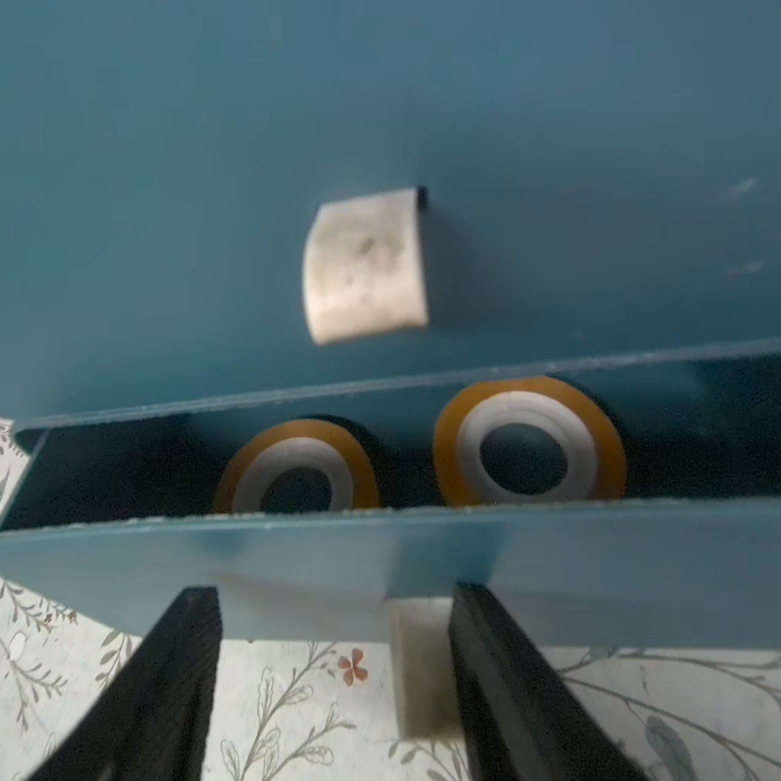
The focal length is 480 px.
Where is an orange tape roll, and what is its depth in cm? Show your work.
Location: (588, 479)
Endpoints: (434, 444), (618, 435)
Apparent span = sqrt((618 - 434)^2 + (444 - 435)^2) = 184 px
True span: about 5.3 cm
Depth = focal length * true span / apparent span = 480 * 5.3 / 184 = 13.8 cm
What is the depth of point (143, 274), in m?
0.072
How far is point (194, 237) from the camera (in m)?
0.066
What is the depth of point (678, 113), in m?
0.051
